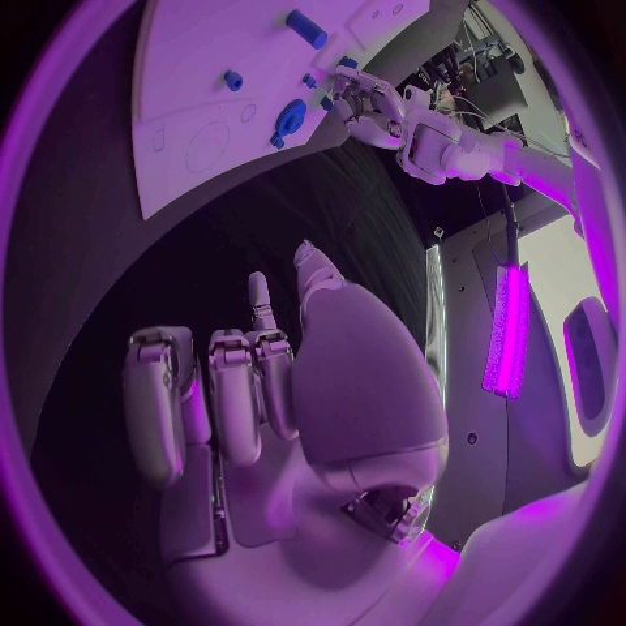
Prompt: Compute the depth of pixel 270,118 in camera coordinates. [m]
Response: 0.20m

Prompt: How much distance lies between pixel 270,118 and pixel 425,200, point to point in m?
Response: 2.85m

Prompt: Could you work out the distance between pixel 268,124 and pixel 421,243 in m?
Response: 3.01m

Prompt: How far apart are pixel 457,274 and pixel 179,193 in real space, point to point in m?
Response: 2.58m

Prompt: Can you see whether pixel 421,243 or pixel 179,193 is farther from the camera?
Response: Pixel 421,243

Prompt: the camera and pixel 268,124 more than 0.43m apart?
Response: No

